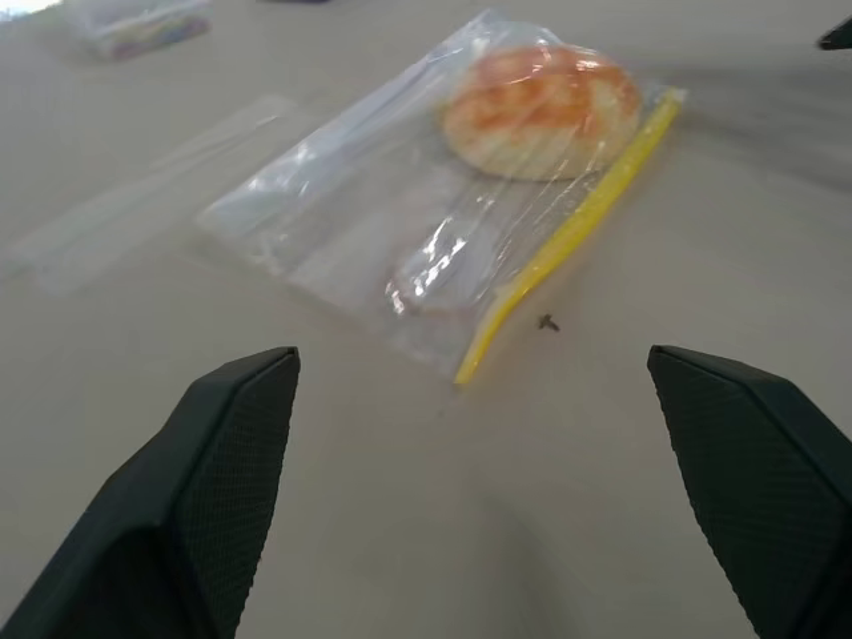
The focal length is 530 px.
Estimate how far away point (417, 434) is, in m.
0.152
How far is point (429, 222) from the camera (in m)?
0.218
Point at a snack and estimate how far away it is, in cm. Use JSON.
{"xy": [542, 112], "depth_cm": 24.8}
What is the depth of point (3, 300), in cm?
20.2
